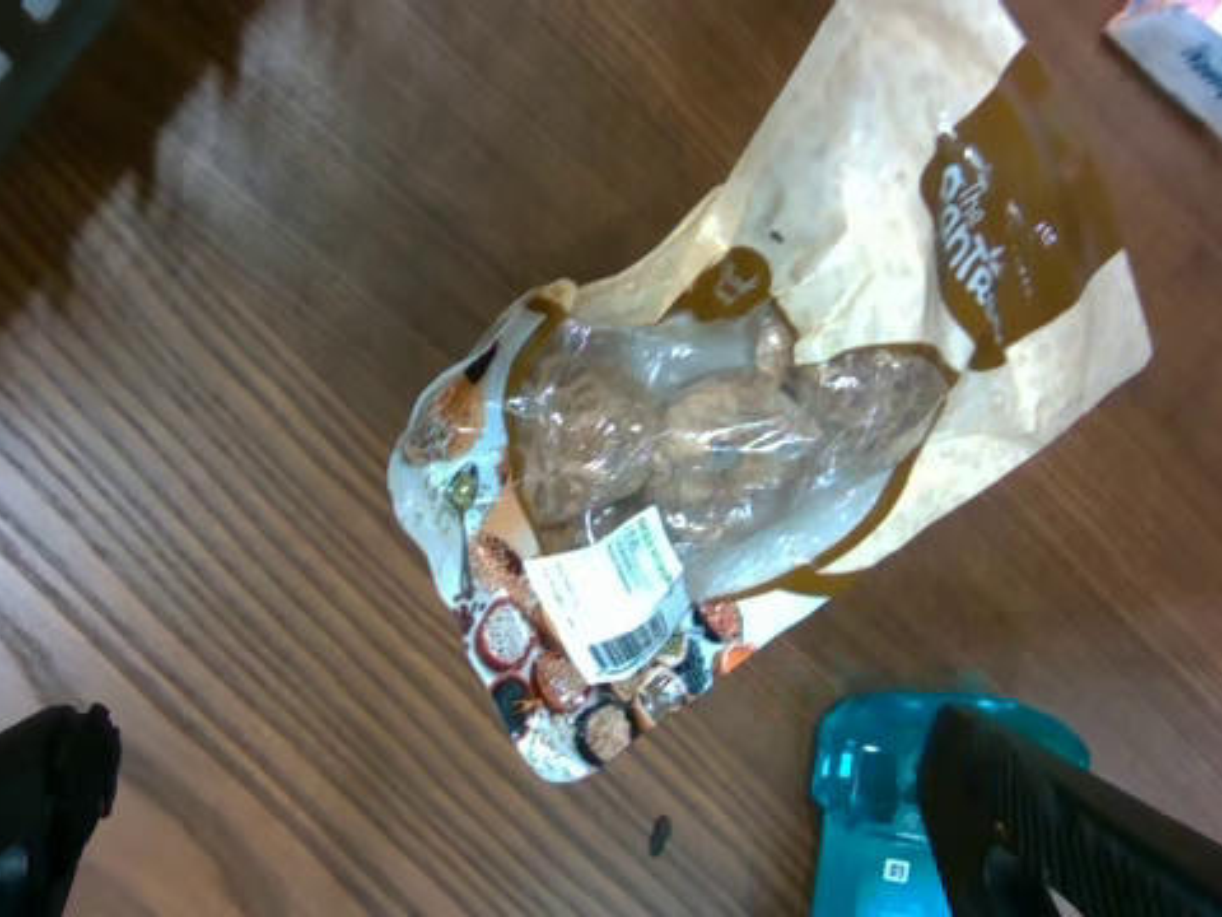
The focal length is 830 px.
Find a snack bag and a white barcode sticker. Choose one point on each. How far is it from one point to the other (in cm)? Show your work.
Snack bag: pixel (716, 419), depth ≈ 20.9 cm
White barcode sticker: pixel (607, 584), depth ≈ 21.7 cm
Difference in the image plane ≈ 5.1 cm
Depth difference = 21.7 - 20.9 = 0.8 cm
Total distance = √(difference in the image plane² + depth difference²) = √(5.1² + 0.8²) = 5.2 cm
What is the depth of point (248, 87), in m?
0.22
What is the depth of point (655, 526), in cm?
21.7
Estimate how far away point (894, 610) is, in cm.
25.9
